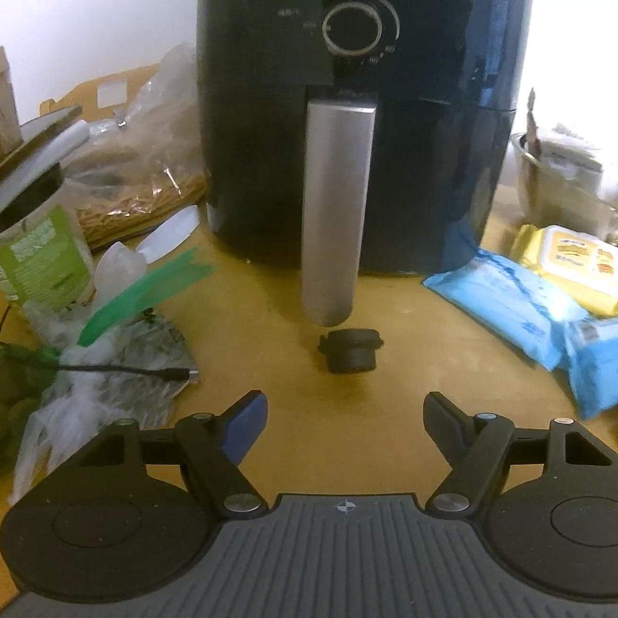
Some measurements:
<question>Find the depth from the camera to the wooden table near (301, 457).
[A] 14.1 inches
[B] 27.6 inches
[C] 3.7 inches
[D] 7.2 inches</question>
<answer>D</answer>
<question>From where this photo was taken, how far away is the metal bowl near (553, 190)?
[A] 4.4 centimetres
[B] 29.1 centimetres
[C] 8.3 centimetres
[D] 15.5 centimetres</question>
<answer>B</answer>
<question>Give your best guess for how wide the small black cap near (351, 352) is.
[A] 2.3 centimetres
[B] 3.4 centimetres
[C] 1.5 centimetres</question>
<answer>B</answer>
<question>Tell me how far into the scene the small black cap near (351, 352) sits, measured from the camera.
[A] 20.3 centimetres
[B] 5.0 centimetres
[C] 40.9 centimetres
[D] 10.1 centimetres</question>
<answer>A</answer>
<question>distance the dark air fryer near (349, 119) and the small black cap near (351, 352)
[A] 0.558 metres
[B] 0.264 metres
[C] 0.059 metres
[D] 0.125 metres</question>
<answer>D</answer>
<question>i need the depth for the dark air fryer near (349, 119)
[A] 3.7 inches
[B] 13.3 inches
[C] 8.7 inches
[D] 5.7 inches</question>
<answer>D</answer>
